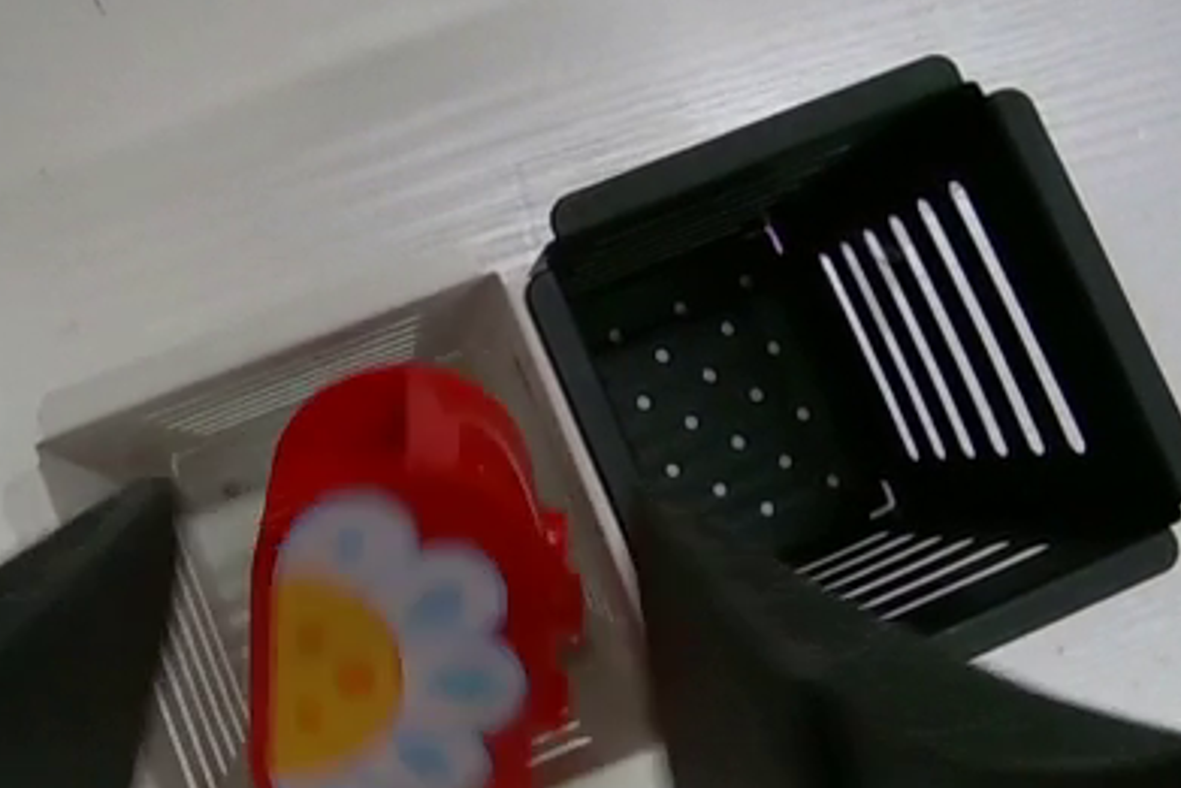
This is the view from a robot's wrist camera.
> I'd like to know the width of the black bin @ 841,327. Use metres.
0.085 metres.
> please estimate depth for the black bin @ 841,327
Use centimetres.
27.0 centimetres.
